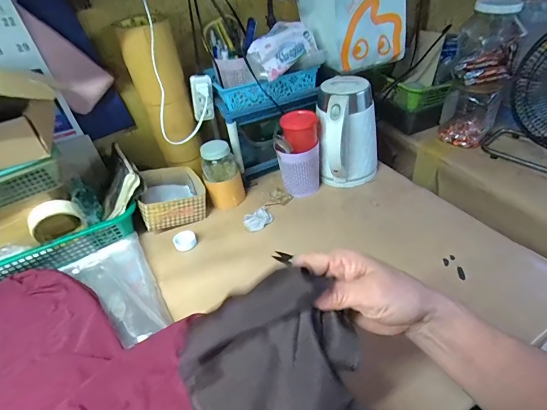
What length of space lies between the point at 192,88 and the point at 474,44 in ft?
2.14

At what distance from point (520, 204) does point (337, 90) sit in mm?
483

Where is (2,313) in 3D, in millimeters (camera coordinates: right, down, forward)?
(-438, 176, 591)

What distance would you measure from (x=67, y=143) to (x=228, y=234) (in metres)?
0.40

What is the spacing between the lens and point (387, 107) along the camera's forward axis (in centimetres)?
99.2

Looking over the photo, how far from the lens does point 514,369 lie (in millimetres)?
285

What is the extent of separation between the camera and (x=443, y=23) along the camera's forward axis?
109.2 cm

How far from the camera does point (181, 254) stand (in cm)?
68.8

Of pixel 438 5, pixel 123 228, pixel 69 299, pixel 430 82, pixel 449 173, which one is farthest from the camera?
pixel 438 5

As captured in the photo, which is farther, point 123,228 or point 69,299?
point 123,228

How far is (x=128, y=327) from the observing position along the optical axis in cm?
53.0

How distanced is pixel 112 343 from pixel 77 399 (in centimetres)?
8.2

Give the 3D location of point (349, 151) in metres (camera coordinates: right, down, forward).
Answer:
(0.169, -0.119, 0.736)

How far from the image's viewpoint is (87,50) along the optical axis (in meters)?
0.71

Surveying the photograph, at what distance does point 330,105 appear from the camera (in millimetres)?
667

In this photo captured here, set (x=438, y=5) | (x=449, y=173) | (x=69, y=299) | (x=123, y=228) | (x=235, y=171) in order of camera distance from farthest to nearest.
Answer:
(x=438, y=5)
(x=449, y=173)
(x=235, y=171)
(x=123, y=228)
(x=69, y=299)

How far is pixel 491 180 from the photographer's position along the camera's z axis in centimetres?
77.4

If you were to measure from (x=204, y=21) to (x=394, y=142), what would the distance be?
643mm

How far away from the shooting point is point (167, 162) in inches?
33.08

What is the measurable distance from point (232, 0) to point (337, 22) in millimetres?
246

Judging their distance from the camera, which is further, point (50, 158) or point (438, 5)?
point (438, 5)

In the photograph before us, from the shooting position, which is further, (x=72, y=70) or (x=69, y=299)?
(x=72, y=70)

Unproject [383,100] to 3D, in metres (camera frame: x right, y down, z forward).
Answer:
(0.333, -0.314, 0.991)
